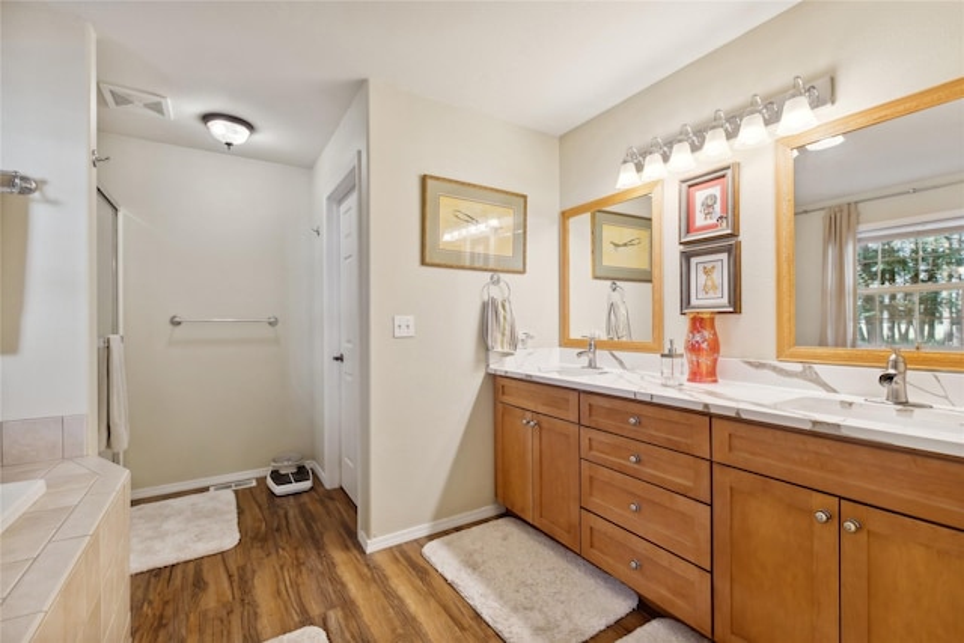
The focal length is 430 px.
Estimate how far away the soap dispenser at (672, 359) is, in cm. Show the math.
Opposite edges: (672, 338), (671, 385)
True span ≈ 22.2 cm
Apparent span = √((672 − 671)² + (385 − 338)²) = 47 px
Depth = focal length × true span ÷ apparent span = 430 × 22.2 ÷ 47 = 203.1 cm
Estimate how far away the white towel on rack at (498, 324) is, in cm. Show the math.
Opposite edges: (496, 297), (501, 353)
True span ≈ 32.1 cm
Apparent span = √((501 − 496)² + (353 − 297)²) = 56 px
Depth = focal length × true span ÷ apparent span = 430 × 32.1 ÷ 56 = 246.5 cm
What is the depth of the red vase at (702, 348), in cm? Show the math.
Opposite edges: (701, 313), (701, 383)
True span ≈ 30.9 cm
Apparent span = 383 − 313 = 70 px
Depth = focal length × true span ÷ apparent span = 430 × 30.9 ÷ 70 = 189.8 cm
